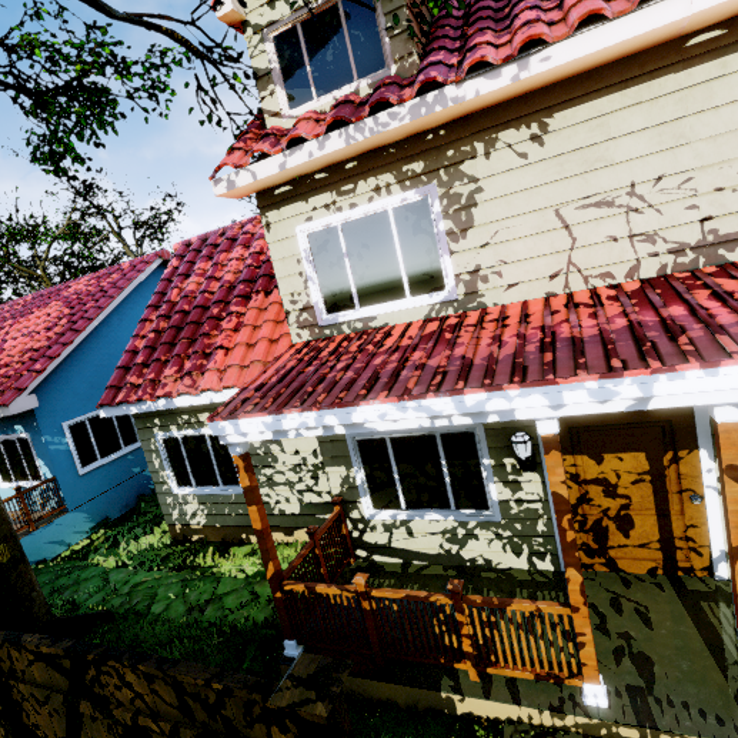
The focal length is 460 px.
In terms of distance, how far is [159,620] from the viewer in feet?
24.6

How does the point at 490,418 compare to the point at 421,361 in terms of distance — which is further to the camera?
the point at 421,361

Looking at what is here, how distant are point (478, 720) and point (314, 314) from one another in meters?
4.95

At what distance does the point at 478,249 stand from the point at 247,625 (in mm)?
6269

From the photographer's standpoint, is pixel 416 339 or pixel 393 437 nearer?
pixel 416 339

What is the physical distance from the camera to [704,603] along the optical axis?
5.06m

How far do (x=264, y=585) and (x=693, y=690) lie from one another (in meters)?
5.88

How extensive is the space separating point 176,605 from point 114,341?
801 centimetres

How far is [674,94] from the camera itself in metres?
4.36

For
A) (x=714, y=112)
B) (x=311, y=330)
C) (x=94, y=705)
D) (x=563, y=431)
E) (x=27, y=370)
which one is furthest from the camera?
(x=27, y=370)

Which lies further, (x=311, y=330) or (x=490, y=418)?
(x=311, y=330)

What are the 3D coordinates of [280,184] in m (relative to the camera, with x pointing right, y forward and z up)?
(-1.21, 6.13, 2.52)

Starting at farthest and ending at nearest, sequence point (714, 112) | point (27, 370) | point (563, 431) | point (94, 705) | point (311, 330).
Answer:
point (27, 370), point (311, 330), point (563, 431), point (714, 112), point (94, 705)

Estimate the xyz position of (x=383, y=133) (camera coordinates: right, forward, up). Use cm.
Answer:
(16, 502, 264)

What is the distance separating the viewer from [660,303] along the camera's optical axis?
415cm

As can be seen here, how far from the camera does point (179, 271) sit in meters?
10.8

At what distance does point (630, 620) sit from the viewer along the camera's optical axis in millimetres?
5054

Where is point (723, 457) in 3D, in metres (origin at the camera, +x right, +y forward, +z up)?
(2.57, 3.38, -0.64)

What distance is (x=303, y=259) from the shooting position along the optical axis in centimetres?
627

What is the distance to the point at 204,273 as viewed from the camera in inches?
410

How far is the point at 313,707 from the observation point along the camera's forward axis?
238cm

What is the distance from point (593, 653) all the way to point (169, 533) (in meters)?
9.60

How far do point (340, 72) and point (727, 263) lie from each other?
4.77 m
